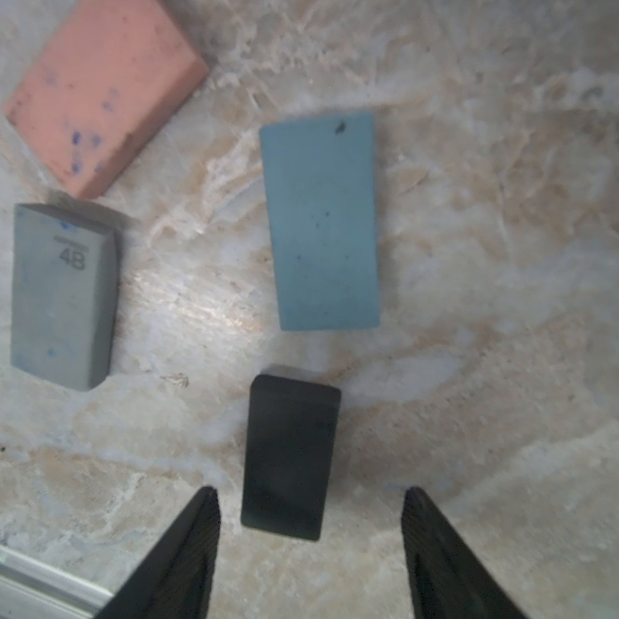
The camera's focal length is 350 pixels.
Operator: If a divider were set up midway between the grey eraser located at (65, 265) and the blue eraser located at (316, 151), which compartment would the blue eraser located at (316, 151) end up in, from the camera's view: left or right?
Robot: right
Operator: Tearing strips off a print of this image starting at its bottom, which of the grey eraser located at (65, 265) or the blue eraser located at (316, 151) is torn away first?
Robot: the grey eraser
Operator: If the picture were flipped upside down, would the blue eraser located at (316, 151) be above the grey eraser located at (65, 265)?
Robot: no
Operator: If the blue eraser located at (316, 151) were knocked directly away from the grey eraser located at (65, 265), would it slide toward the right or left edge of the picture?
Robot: right
